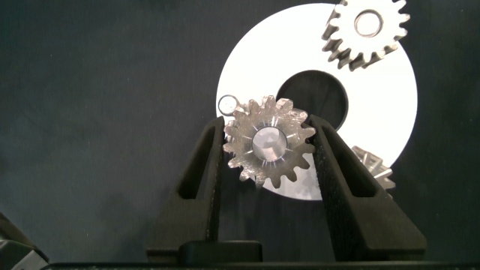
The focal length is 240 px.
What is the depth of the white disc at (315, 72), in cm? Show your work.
Real size ≈ 13.1 cm
Opposite edges: (234, 48), (416, 102)
Size in pixels = √((416 − 234)² + (102 − 48)²) = 190 px
Distance = focal length × real size / size in pixels = 240 × 13.1 / 190 = 16.5 cm
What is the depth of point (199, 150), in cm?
9.8
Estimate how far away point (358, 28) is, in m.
0.140
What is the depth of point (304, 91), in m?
0.178
